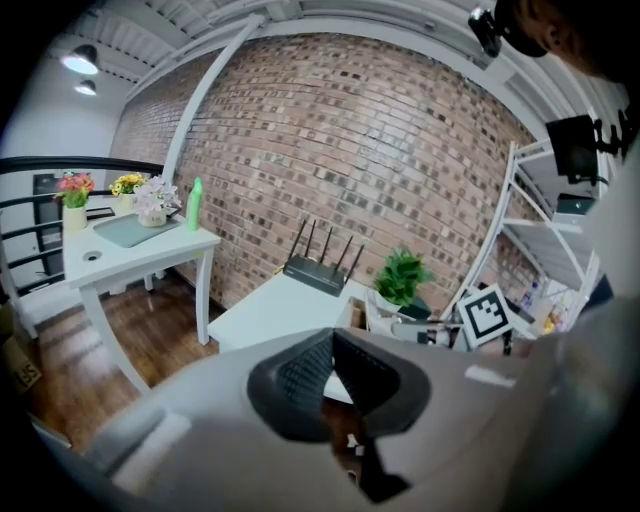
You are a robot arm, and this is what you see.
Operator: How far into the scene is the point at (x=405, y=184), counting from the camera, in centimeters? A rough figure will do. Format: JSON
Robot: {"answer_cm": 65}
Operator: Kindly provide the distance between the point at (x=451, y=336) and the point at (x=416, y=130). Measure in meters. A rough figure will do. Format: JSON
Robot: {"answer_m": 0.91}
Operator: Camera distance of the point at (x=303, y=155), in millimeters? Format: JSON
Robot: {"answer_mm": 699}
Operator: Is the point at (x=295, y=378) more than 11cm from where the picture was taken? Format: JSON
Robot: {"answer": false}
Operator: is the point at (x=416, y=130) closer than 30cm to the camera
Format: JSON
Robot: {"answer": false}
